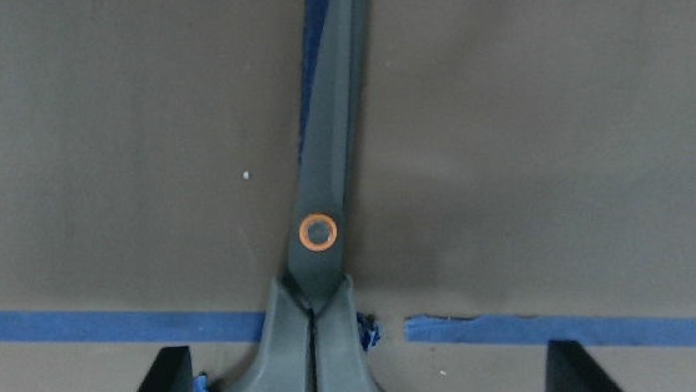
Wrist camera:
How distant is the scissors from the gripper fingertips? 2.6cm
